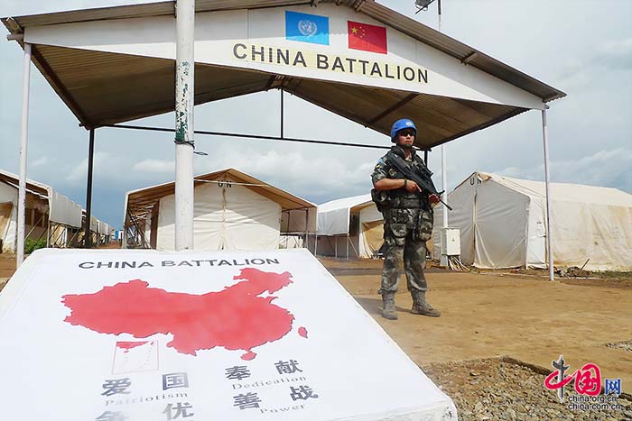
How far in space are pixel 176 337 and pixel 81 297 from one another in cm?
45

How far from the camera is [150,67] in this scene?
5898 mm

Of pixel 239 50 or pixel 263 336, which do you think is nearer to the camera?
pixel 263 336

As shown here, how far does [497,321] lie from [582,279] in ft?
22.7

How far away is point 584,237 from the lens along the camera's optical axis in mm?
12289

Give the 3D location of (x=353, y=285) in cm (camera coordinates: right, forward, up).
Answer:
(57, 645, -114)

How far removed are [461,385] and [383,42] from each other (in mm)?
5094

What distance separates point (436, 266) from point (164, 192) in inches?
323

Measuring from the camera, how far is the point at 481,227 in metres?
13.2

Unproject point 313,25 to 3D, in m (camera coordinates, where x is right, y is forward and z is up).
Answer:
(-0.03, 5.75, 2.51)

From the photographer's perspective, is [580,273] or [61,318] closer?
[61,318]

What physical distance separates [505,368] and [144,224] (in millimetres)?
21273

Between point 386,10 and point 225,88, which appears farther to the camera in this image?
point 225,88

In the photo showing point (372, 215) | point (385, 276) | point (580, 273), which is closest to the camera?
point (385, 276)

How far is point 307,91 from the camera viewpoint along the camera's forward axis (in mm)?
8508

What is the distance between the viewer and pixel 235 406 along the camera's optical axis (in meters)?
1.19

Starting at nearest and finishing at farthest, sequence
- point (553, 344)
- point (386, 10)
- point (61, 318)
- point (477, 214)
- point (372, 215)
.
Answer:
1. point (61, 318)
2. point (553, 344)
3. point (386, 10)
4. point (477, 214)
5. point (372, 215)

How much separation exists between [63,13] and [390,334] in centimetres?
441

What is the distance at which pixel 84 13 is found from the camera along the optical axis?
174 inches

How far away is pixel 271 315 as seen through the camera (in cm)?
164

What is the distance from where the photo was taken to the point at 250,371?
1333mm

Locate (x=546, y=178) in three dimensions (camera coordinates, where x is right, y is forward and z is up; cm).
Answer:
(393, 723, 54)

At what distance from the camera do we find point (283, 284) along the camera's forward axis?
6.13 ft
